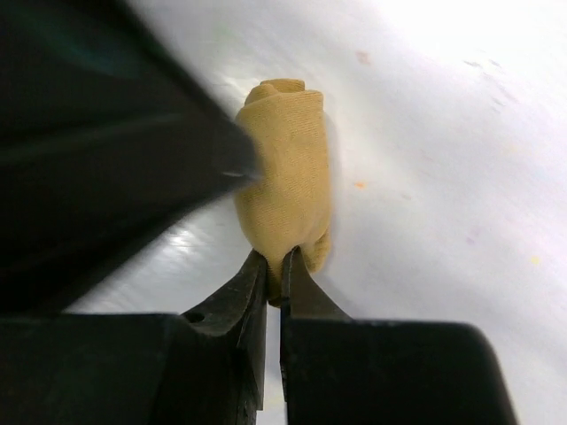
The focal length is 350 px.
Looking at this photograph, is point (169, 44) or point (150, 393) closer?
point (150, 393)

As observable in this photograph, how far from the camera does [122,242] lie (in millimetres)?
65

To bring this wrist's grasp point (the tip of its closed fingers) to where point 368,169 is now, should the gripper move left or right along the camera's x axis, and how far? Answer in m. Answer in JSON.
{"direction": "right", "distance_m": 0.040}

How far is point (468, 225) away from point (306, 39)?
0.111m

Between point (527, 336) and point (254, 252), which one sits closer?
point (254, 252)

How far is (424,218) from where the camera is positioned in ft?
0.521

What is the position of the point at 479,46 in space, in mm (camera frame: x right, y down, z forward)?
(84, -73, 153)

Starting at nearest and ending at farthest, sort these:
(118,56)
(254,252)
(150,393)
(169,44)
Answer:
(150,393) → (118,56) → (254,252) → (169,44)

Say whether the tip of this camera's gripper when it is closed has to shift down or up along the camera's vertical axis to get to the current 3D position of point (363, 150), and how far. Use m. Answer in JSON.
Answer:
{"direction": "up", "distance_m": 0.046}

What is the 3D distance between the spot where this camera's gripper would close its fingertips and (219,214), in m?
0.032

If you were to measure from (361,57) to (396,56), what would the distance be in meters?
0.015

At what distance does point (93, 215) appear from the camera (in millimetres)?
61

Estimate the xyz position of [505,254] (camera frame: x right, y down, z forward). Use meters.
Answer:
(0.100, 0.020, 0.161)

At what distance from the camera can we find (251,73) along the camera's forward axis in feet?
0.500

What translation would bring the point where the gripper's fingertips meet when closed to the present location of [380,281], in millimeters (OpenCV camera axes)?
(47, 14, 11)

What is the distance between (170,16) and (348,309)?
153mm

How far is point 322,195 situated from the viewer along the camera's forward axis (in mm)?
136

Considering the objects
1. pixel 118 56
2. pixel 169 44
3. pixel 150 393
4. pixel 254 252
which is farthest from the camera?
pixel 169 44

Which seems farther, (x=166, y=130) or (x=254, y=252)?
(x=254, y=252)

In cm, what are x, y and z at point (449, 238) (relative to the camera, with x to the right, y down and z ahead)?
(7.3, 1.3, 16.0)

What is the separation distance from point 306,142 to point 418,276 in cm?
8.4

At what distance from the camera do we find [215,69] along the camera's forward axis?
0.499 feet

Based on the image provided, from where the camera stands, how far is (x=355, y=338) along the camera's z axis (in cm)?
3.3

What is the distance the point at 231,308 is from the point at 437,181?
0.381ft

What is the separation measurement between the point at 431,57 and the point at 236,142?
11.0cm

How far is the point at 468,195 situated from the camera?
0.158m

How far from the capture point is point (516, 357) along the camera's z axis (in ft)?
0.540
